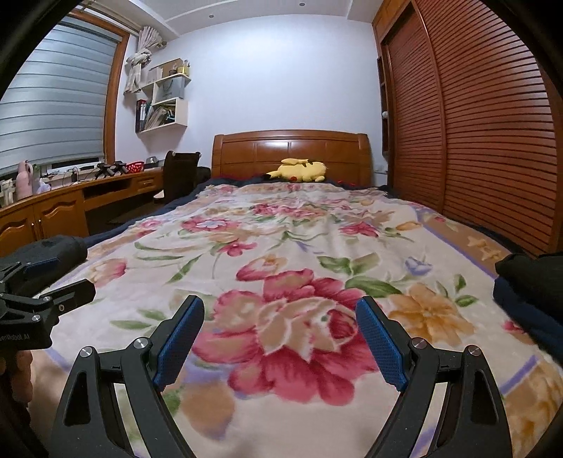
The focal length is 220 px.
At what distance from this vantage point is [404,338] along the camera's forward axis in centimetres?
7.8

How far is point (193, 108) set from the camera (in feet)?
6.022

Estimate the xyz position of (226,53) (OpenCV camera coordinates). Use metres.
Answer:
(-0.542, -1.830, 1.666)

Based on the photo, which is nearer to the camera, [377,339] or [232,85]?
[377,339]

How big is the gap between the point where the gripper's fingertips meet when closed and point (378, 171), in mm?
1997

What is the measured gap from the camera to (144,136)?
6.104 feet

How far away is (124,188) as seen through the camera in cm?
139.6

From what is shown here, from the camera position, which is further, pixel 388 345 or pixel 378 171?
pixel 378 171

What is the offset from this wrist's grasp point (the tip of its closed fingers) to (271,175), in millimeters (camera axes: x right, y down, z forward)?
(-65, -480, 1490)

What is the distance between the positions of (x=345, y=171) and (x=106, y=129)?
217.5 cm

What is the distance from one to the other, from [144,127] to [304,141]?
1588 mm

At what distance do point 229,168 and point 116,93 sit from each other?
1.401 metres

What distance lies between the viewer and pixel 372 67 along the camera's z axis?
156.4 cm

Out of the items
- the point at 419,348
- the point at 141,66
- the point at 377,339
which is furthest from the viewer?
the point at 141,66

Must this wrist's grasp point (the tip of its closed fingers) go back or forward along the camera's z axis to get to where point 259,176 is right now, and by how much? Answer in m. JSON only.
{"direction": "forward", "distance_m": 1.511}

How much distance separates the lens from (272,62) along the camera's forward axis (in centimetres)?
167.1

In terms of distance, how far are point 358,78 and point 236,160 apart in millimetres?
1382

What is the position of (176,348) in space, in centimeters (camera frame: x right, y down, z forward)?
(-4.2, 4.5, 7.7)

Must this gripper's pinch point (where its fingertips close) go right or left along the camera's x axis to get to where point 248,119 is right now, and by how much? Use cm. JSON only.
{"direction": "left", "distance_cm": 28.2}

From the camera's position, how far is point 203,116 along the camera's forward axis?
72.90 inches

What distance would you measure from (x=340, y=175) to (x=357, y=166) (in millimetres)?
172

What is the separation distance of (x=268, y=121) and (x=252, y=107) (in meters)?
0.209

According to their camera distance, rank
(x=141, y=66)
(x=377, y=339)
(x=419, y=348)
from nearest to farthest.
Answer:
1. (x=419, y=348)
2. (x=377, y=339)
3. (x=141, y=66)

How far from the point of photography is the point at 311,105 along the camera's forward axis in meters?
1.754

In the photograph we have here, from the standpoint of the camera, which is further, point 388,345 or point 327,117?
point 327,117

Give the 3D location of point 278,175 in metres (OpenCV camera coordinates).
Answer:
(-0.010, -0.452, 1.650)

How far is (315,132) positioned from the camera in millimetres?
1775
